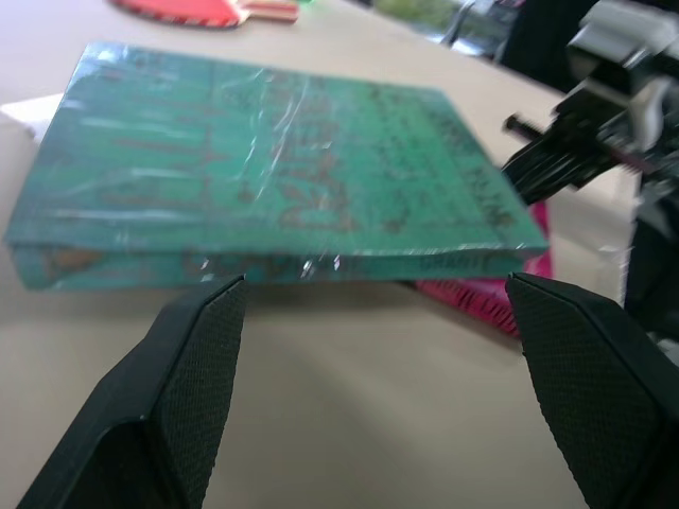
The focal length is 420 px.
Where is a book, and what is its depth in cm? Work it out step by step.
Location: (277, 179)
Opposite edges: (31, 167), (489, 158)
Apparent span = √((489 - 31)² + (167 - 158)²) = 458 px
Real span ≈ 23.3 cm
Depth = focal length · real span / apparent span = 420 · 23.3 / 458 = 21.4 cm
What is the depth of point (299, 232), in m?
0.175
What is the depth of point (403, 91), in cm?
29.8
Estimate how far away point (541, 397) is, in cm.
8.7
